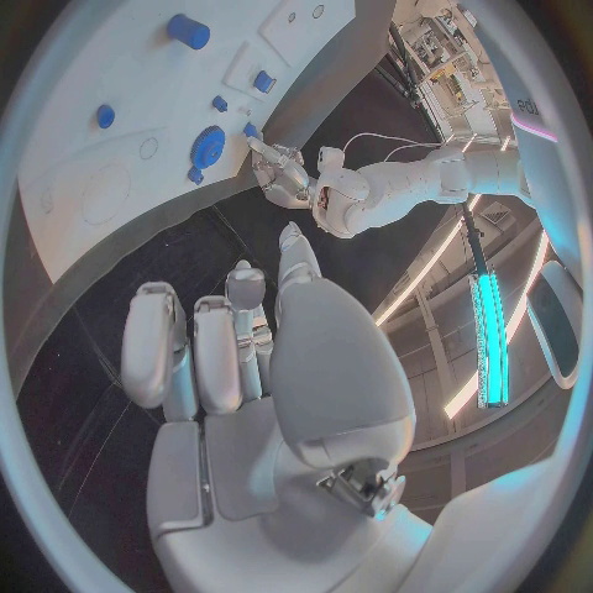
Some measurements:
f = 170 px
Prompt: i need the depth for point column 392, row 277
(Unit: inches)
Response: 47.2

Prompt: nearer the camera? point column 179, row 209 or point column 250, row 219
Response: point column 179, row 209

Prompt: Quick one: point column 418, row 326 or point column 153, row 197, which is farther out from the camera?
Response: point column 418, row 326

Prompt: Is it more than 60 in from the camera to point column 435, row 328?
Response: yep

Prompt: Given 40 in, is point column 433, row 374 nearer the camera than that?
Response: nope

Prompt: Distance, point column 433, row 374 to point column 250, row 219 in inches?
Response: 125.9

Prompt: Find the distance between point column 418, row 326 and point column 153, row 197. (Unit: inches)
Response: 128.8

